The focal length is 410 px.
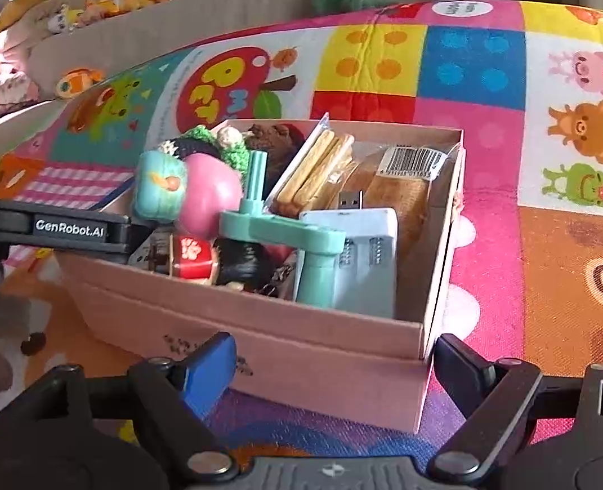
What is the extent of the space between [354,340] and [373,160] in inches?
5.27

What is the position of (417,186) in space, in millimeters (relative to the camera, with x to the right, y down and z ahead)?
(62, -32, 218)

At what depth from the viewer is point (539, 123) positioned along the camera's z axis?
1.029 feet

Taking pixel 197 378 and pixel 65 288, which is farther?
pixel 65 288

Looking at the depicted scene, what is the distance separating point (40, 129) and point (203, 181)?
20.84 inches

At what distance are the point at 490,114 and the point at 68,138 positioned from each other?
534 mm

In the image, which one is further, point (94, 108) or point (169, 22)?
point (169, 22)

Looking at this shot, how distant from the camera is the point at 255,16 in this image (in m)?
1.026

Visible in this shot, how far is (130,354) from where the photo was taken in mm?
226

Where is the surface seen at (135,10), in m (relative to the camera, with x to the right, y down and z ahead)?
(-0.608, -0.828, 1.246)

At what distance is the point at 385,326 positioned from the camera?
13.8 centimetres

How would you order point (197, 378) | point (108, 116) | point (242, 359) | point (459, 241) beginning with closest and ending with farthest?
point (197, 378)
point (242, 359)
point (459, 241)
point (108, 116)

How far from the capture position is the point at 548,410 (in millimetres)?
75

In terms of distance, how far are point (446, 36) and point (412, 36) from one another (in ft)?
0.109

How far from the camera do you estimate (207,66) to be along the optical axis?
455 mm

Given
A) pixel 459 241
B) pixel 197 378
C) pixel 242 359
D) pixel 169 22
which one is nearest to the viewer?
pixel 197 378

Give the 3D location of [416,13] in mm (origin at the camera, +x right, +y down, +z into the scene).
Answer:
(122, -255, 399)

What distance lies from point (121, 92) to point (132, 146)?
4.01 inches

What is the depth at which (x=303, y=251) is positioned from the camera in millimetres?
185

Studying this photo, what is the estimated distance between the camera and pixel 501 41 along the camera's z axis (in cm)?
33.4

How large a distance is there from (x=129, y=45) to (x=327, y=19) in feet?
3.643

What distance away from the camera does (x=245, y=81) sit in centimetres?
42.2

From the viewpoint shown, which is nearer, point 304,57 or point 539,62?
point 539,62
